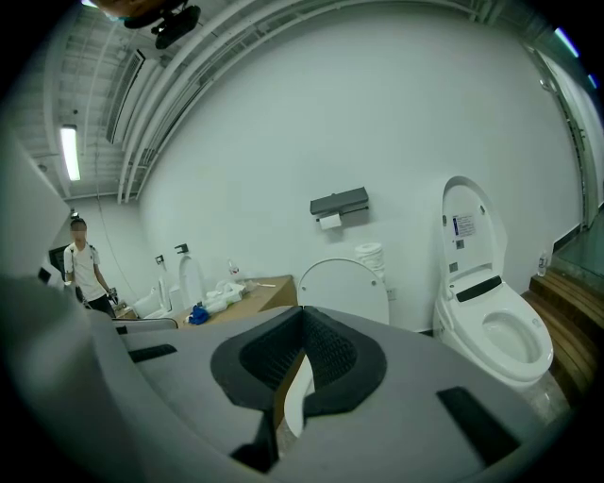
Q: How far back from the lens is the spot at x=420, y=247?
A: 0.635m.
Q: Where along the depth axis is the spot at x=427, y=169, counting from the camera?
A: 0.543m.
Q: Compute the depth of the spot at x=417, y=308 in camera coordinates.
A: 0.684m.
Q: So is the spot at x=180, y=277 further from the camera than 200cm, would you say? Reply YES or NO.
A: NO.
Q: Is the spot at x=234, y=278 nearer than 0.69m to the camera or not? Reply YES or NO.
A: NO.
